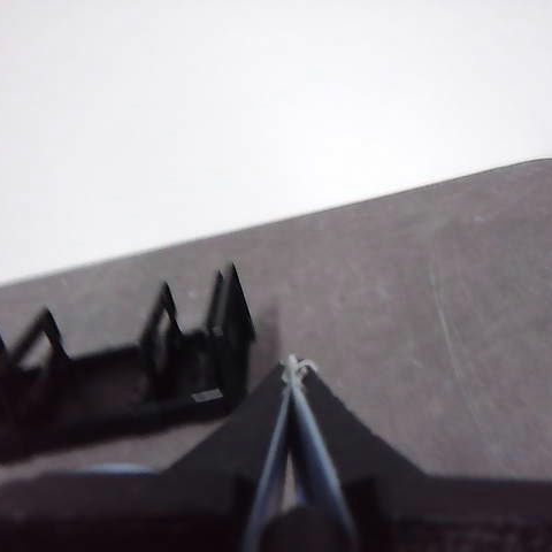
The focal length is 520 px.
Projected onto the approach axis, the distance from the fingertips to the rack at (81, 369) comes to 31.6 centimeters.
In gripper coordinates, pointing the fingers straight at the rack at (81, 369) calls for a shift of 20.5 centimeters left and 19.3 centimeters down.
